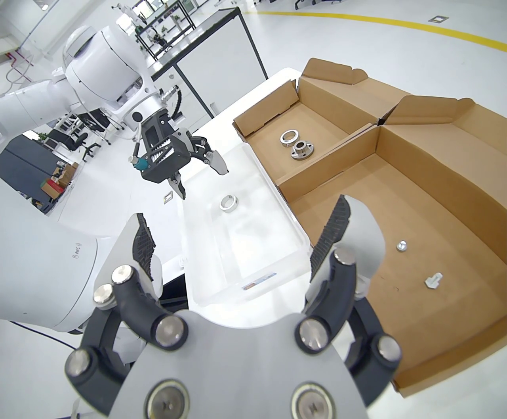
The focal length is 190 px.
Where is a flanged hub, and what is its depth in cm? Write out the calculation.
Location: (302, 150)
Edge pixels: (291, 150), (313, 150)
Size in pixels = 313 - 291 = 22 px
Physical size ≈ 5.4 cm
Depth = focal length × physical size / size in pixels = 190 × 5.4 / 22 = 46.6 cm
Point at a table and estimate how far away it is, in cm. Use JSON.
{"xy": [215, 129], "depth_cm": 74.6}
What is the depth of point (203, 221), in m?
0.508
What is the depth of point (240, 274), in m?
0.381
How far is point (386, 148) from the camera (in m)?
0.337
